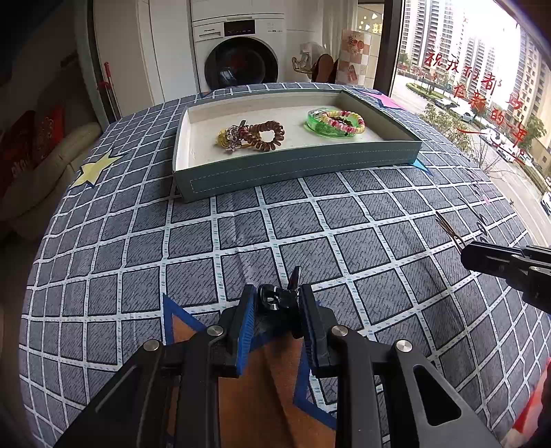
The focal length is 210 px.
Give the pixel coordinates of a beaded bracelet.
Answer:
(336, 122)

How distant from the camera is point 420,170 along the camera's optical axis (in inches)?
8.85

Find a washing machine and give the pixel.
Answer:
(241, 52)

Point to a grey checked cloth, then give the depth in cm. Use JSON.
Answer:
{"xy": [310, 234], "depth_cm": 16.2}

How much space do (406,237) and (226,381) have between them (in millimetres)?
175

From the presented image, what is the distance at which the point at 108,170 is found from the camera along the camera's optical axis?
0.24 metres

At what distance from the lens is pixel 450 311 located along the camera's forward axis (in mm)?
118

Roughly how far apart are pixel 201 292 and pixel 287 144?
0.19 metres

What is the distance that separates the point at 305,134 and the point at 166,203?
0.19m

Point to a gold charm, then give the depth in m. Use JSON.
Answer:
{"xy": [230, 138], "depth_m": 0.225}

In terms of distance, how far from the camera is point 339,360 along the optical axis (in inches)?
2.59

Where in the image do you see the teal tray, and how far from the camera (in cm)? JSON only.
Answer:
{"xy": [296, 171], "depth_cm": 19.7}

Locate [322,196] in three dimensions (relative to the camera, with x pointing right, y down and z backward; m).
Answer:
(0.040, -0.036, -0.188)

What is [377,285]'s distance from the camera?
0.445ft

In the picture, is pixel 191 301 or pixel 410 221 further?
pixel 410 221

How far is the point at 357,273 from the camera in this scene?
142 millimetres

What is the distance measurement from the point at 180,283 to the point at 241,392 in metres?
0.08

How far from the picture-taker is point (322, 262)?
0.488ft

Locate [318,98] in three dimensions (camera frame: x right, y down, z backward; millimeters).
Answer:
(76, -255, -332)

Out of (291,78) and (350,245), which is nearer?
(350,245)

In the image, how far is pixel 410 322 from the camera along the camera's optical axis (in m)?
0.12

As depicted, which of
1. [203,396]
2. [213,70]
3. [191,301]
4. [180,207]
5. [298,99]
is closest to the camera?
[203,396]
